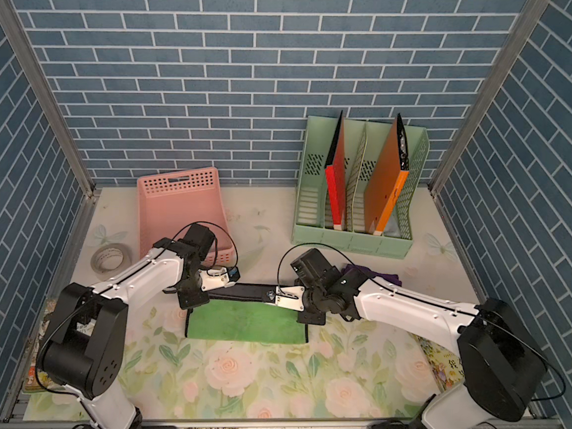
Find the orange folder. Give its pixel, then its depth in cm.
(381, 198), 93.5 cm
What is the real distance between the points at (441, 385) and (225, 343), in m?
0.502
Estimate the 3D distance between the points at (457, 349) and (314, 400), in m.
0.440
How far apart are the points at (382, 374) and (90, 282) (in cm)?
78.0
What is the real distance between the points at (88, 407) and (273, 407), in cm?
41.9
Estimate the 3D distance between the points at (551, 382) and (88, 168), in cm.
136.6
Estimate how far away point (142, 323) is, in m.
0.918
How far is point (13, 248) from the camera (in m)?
0.872
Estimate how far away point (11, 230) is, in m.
0.858
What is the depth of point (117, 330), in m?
0.475
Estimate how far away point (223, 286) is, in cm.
85.2
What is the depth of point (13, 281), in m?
0.871
